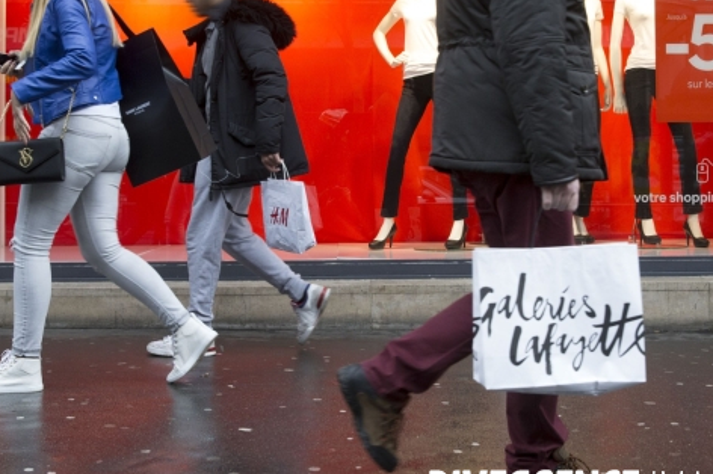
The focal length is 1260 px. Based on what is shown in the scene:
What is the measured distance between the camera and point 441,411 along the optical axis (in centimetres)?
520

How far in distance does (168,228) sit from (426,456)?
17.1 ft

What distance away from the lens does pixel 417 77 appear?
29.8 feet

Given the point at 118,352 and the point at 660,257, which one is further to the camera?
the point at 660,257

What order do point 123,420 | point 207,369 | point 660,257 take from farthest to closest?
point 660,257, point 207,369, point 123,420

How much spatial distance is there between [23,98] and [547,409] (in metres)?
2.79

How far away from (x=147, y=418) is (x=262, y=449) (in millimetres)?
739

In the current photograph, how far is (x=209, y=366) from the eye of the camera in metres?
6.39

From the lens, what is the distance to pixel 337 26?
9358 mm

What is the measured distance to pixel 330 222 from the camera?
9197mm

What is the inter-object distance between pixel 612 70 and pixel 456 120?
5.30 m

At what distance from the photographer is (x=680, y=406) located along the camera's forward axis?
5306 millimetres

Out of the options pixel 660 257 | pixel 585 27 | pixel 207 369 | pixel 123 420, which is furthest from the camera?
pixel 660 257

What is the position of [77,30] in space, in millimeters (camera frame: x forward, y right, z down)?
(5395, -1194, -883)

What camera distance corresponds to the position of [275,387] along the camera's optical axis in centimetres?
577

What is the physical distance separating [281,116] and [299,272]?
1943 mm

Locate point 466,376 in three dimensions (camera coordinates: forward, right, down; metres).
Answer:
(6.03, 0.52, 0.67)

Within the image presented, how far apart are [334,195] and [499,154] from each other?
5.75 metres

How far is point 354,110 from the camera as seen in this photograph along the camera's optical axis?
9.38 meters

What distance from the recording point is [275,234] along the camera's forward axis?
6552 mm

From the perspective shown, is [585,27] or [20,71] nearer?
[585,27]

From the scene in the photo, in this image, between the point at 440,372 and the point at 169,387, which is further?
the point at 169,387

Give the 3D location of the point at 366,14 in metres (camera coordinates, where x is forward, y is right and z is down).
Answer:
(9.32, 0.07, -1.65)
